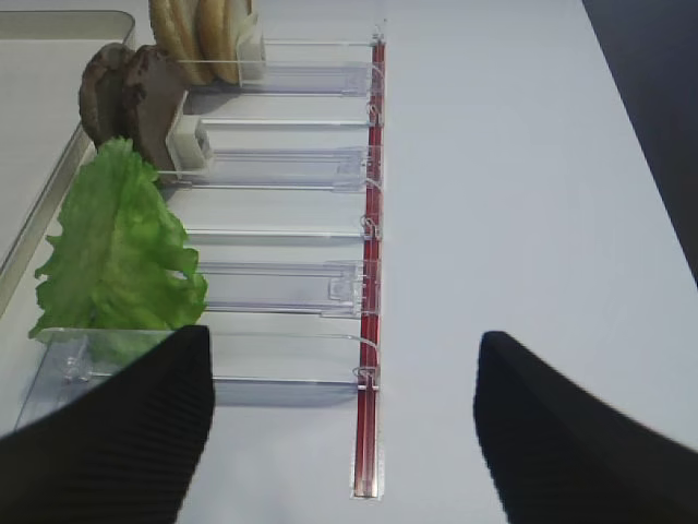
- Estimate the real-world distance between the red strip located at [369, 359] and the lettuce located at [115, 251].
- ~15.3 cm
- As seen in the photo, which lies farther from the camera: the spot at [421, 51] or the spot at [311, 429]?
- the spot at [421, 51]
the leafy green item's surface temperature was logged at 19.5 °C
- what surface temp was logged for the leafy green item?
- 19.5 °C
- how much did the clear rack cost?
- can't tell from a photo
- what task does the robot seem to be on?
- sorting or picking sandwich ingredients
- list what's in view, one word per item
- lettuce, patties, bread, rack, table, gripper
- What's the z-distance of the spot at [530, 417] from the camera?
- ~9.3 cm
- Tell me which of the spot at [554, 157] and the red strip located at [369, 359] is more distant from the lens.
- the spot at [554, 157]
